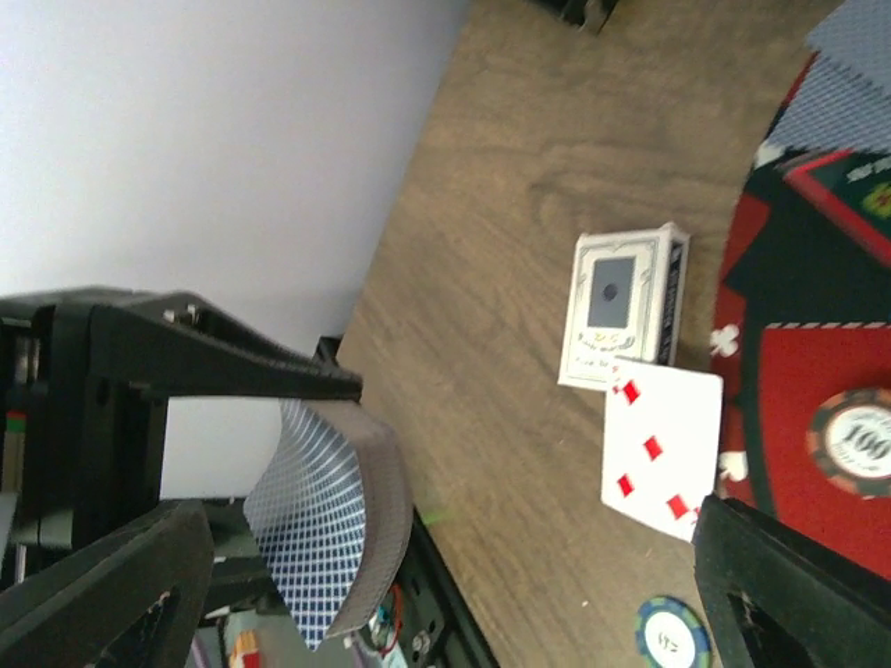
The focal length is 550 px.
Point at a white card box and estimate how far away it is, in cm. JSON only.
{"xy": [627, 288], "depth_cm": 29.7}
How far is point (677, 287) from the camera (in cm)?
28.6
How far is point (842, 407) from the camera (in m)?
0.209
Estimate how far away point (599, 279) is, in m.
0.315
